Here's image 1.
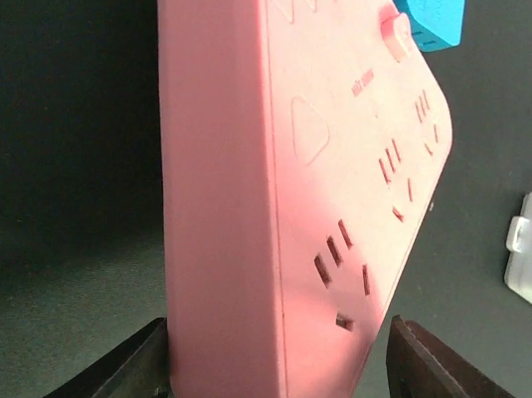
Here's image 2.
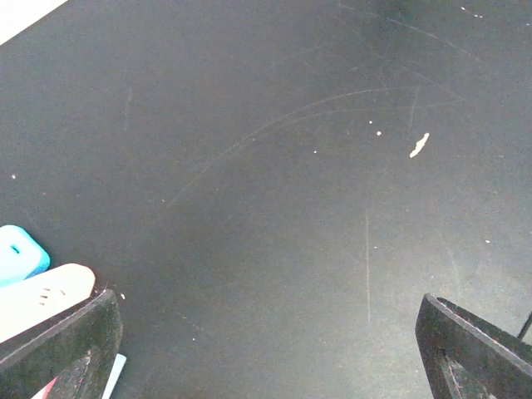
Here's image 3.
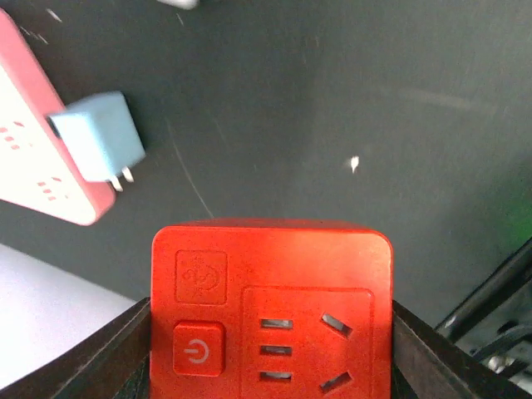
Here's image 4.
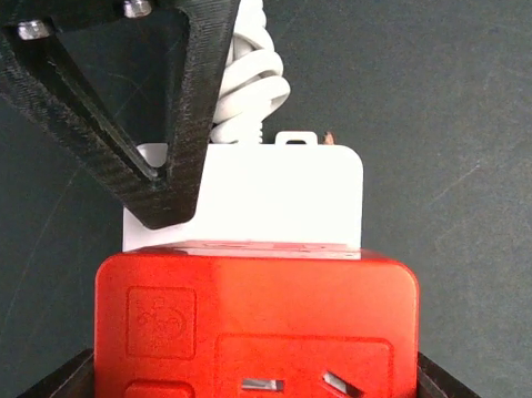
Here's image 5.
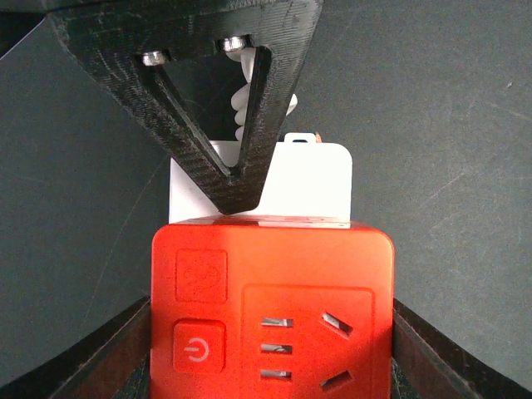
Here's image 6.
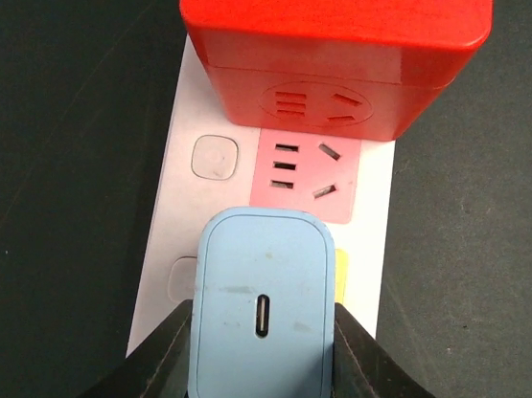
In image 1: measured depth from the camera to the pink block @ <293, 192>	7.2 cm
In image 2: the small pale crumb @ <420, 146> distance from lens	37.6 cm
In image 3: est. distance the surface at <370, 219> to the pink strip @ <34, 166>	23.3 cm
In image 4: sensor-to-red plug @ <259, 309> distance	7.7 cm
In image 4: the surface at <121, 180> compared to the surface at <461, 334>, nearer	The surface at <121, 180>
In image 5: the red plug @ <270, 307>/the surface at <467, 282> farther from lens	The surface at <467, 282>
